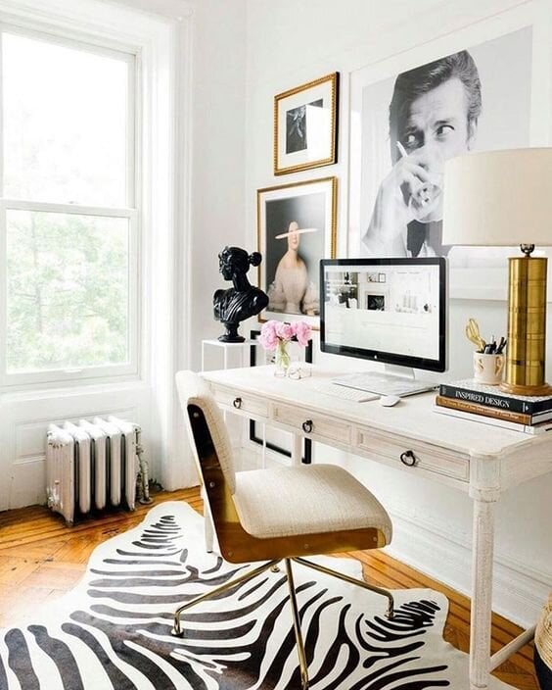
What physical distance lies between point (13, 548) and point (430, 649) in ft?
5.97

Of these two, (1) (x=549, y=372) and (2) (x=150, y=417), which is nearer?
(1) (x=549, y=372)

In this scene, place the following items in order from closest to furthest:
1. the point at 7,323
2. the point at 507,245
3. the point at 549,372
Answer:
the point at 507,245
the point at 549,372
the point at 7,323

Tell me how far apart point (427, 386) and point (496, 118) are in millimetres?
968

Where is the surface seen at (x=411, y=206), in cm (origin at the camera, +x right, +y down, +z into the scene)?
(54, -56, 258)

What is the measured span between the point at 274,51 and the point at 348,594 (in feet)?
8.73

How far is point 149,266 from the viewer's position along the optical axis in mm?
3623

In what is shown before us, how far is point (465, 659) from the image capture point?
2014 mm

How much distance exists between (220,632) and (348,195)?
189cm

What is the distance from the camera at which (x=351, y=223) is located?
2918 millimetres

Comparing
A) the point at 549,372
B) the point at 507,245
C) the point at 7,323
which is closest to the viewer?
the point at 507,245

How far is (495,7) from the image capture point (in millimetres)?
2238

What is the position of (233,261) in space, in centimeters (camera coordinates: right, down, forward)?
(-21, -41, 313)

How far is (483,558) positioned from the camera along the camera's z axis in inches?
65.4

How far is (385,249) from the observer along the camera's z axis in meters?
2.72

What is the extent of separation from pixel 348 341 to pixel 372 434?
28.3 inches

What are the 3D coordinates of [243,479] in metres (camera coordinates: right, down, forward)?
(-0.11, 0.46, 2.22)

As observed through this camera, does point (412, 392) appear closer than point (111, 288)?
Yes

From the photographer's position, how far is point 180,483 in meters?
3.57

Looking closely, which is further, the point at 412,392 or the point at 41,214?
the point at 41,214

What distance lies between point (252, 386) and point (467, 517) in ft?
3.19

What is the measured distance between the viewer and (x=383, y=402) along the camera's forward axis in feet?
6.84

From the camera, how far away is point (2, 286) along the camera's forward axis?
323 centimetres
